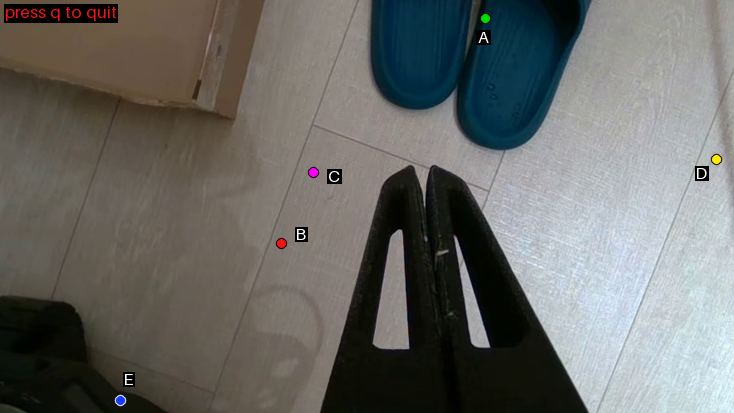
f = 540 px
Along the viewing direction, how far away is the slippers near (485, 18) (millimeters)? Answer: 576 millimeters
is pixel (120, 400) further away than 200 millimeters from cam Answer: Yes
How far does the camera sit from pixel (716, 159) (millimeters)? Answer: 617 millimeters
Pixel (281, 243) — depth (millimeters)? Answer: 610 millimeters
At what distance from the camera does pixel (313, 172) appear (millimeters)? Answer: 607 millimeters
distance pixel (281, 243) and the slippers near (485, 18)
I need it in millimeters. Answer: 334 millimeters
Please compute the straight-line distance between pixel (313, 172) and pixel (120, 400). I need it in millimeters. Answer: 298 millimeters
